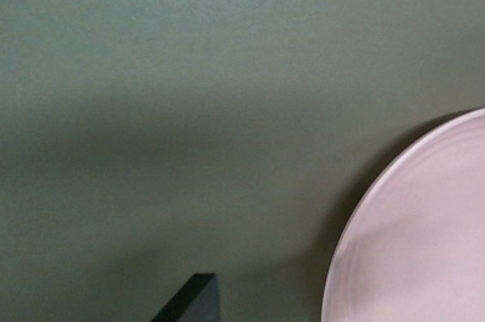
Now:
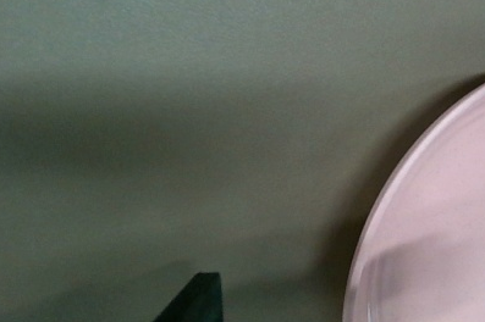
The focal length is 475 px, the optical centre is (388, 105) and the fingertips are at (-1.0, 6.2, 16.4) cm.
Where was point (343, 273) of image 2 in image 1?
[327, 261]
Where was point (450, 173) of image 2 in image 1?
[417, 185]
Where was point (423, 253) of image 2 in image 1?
[395, 246]
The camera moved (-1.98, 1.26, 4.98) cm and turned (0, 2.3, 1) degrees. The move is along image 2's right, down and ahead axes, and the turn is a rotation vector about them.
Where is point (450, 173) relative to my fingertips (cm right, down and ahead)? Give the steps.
In image 1: (417, 185)
Lens distortion: small
With the camera's turn undone = (417, 185) rotated by (0, -2.3, -1) degrees = (399, 185)
Disparity in x = 399 - 450 = -51 px
Pixels from centre = 399 - 388 = 11 px
Depth = (focal length * move right - pixels from centre * move ahead) / disparity = (475 * (-1.98) - 11 * 4.98) / (-51) = (-940.5 - 54.78) / (-51) = -995.28 / (-51) = 19.5 cm
Right of the camera = (x - centre x) * depth / focal length = (450 - 388) * 19.5 / 475 = 2.5 cm
Down from the camera = (y - centre y) * depth / focal length = (173 - 105) * 19.5 / 475 = 2.8 cm
Offset = (right, down, depth) - fingertips = (2.5, 2.8, 19.5) - (-1.0, 6.2, 16.4) = (3.5, -3.4, 3.1) cm
Would the fingertips close on that exact spot? no
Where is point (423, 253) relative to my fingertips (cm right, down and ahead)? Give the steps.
In image 1: (395, 246)
Lens distortion: small
With the camera's turn undone = (395, 246) rotated by (0, -2.3, -1) degrees = (378, 246)
Disparity in x = 378 - 423 = -45 px
Pixels from centre = 378 - 388 = -10 px
Depth = (focal length * move right - pixels from centre * move ahead) / disparity = (475 * (-1.98) - (-10) * 4.98) / (-45) = (-940.5 - (-49.8)) / (-45) = -890.7 / (-45) = 19.8 cm
Right of the camera = (x - centre x) * depth / focal length = (423 - 388) * 19.8 / 475 = 1.5 cm
Down from the camera = (y - centre y) * depth / focal length = (253 - 105) * 19.8 / 475 = 6.2 cm
Offset = (right, down, depth) - fingertips = (1.5, 6.2, 19.8) - (-1.0, 6.2, 16.4) = (2.5, 0.0, 3.4) cm
Would the fingertips close on that exact spot? no
